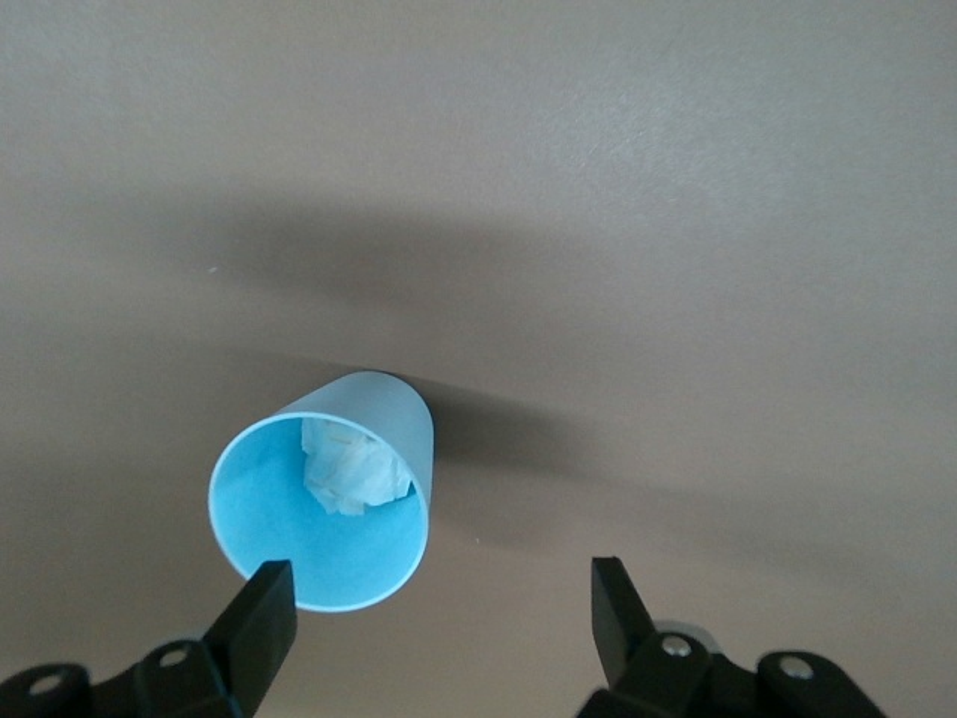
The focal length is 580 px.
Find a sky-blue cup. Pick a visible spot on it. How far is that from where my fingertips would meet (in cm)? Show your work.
Where the fingertips would meet: pixel (443, 572), depth: about 16.4 cm
Sky-blue cup: pixel (353, 561), depth: about 22.8 cm
Ahead = object depth - fingertip depth = 22.8 - 16.4 = 6.4 cm
Right of the fingertips: about -4.0 cm
Down from the fingertips: about 1.9 cm
Total distance = sqrt(ahead^2 + right^2 + down^2) = sqrt(6.4^2 + (-4.0)^2 + 1.9^2) = 7.8 cm
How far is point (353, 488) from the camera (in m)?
0.251
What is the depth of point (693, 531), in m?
0.280
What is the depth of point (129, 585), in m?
0.313
